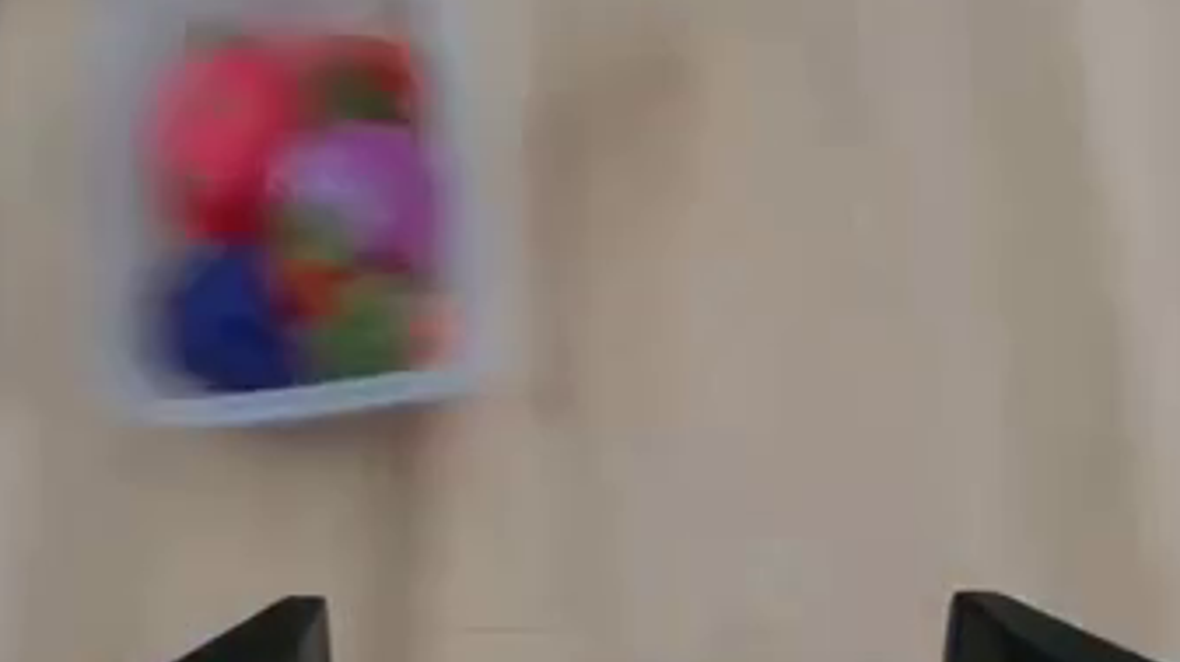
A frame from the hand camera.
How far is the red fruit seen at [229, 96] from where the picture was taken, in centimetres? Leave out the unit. 35.3
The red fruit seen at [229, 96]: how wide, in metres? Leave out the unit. 0.040
